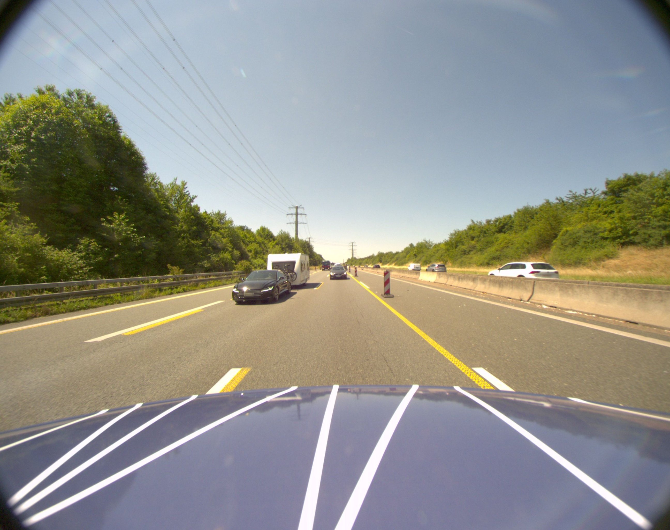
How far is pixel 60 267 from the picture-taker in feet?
41.6

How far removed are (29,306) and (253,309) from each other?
773 cm

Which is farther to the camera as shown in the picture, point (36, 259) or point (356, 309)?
point (36, 259)

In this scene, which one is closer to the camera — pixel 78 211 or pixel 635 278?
pixel 78 211

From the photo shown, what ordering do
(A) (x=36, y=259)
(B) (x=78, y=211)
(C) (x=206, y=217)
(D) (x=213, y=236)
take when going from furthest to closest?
(C) (x=206, y=217) → (D) (x=213, y=236) → (B) (x=78, y=211) → (A) (x=36, y=259)

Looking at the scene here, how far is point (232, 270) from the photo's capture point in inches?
1171

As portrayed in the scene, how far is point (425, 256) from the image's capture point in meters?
78.0

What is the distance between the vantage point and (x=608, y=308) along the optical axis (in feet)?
19.6

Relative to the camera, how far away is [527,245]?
38770 mm

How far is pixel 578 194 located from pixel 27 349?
61325mm

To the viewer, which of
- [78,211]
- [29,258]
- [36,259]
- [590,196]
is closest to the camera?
[29,258]

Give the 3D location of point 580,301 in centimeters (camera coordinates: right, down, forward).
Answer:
(696, 96, 672)

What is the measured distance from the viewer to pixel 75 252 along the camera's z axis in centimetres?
1460

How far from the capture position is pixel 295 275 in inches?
596

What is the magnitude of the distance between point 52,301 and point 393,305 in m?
13.3

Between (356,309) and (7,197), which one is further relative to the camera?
(7,197)

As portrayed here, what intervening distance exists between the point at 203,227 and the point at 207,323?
31.0 metres

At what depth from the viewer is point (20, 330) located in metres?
7.19

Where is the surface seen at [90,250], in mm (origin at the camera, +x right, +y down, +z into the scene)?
(-15581, -1097, 14911)

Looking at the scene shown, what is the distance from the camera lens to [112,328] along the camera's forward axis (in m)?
7.07

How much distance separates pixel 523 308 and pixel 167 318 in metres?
12.2

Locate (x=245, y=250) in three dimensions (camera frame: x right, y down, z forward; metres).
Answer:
(-14.50, -2.70, 37.41)

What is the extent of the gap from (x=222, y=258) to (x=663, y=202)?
160 feet
